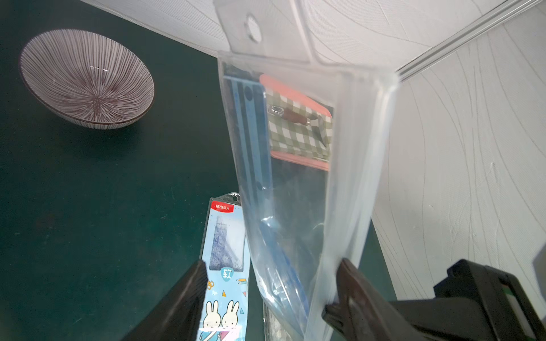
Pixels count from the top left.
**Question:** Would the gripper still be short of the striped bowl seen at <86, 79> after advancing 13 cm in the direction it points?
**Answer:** yes

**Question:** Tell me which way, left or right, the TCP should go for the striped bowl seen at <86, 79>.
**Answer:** left

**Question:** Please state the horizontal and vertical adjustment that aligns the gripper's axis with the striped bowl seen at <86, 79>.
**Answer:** left 22.8 cm, up 6.9 cm

